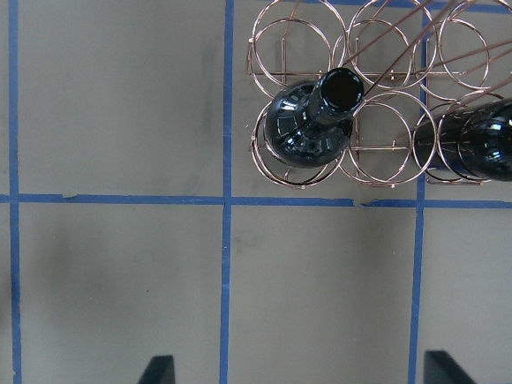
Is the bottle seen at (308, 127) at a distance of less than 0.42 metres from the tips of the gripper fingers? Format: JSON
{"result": true}
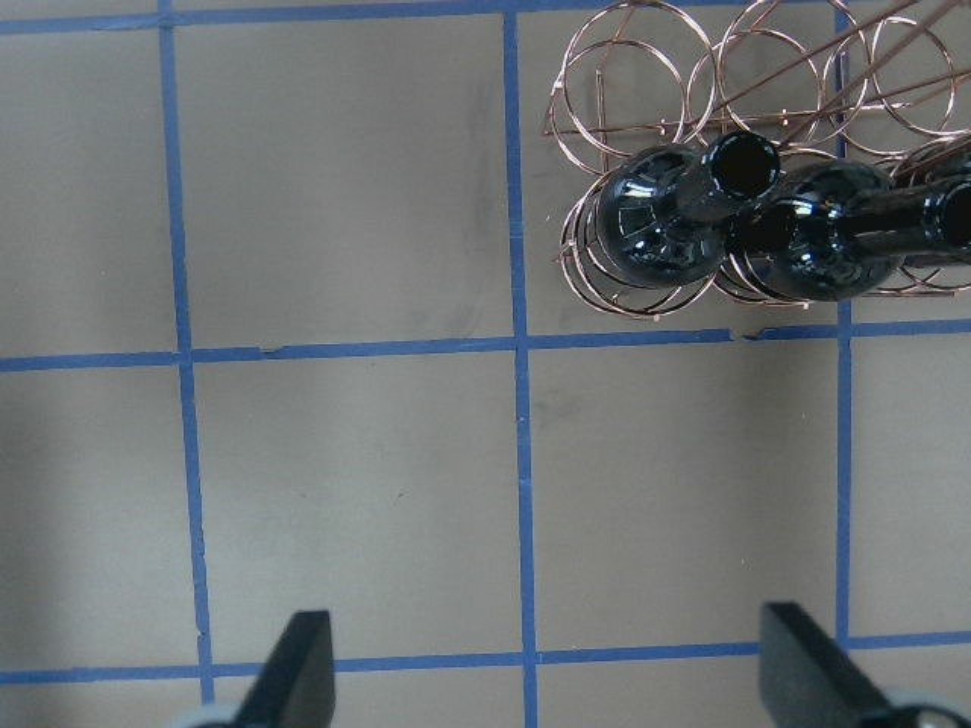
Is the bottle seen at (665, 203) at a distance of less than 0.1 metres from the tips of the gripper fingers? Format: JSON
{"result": false}
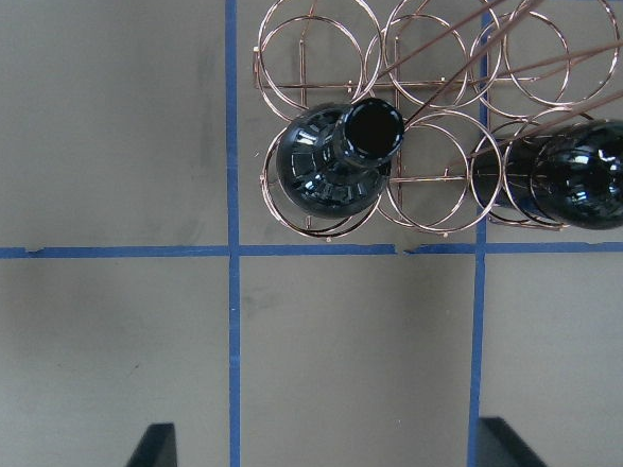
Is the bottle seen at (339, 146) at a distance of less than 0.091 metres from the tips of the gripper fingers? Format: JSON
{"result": false}
